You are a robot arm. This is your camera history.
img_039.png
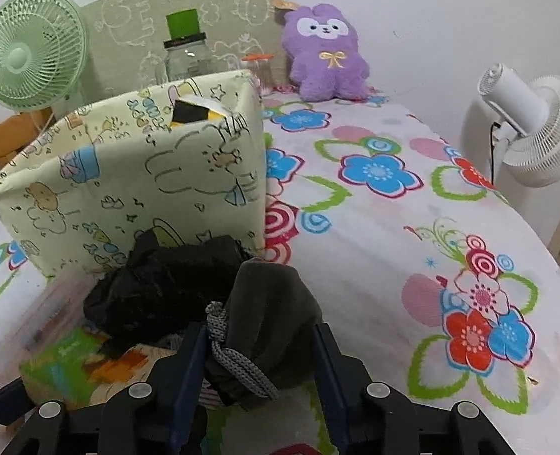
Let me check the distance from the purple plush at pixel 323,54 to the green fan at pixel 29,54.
0.466 m
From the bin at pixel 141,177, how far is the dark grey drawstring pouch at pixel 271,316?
0.103 m
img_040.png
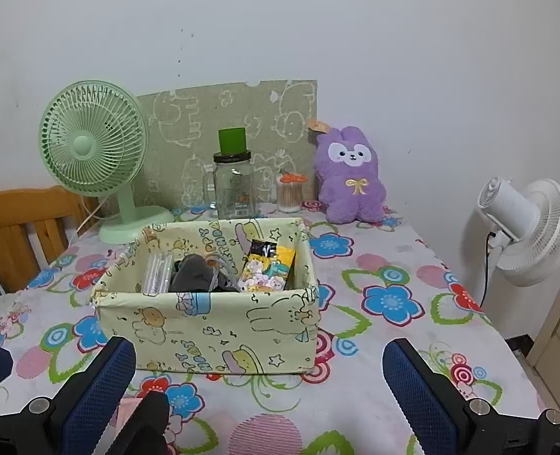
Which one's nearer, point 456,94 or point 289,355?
point 289,355
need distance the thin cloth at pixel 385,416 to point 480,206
0.620 m
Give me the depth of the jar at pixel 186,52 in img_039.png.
0.416 m
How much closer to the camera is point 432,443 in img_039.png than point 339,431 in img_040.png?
0.146 m
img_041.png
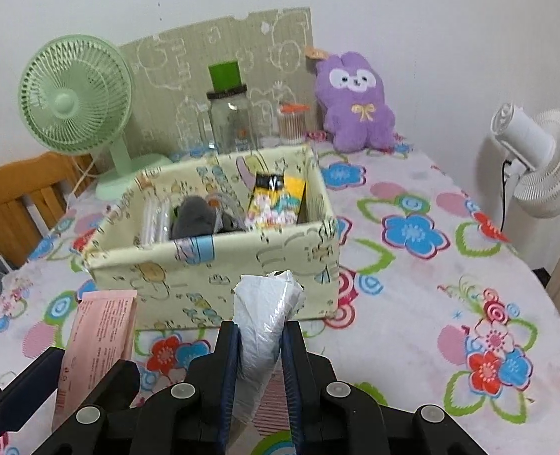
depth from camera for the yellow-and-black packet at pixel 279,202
0.303 m
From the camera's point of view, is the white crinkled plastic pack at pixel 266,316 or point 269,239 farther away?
point 269,239
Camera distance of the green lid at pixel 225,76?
0.470 m
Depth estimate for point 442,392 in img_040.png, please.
0.071 m
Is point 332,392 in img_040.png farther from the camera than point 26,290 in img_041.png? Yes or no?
no
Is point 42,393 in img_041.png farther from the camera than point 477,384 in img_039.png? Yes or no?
no
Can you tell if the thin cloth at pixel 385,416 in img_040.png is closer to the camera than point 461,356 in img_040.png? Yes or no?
yes
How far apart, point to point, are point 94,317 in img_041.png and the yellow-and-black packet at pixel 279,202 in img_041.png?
0.207 m
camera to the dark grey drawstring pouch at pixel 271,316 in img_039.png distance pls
0.113 m
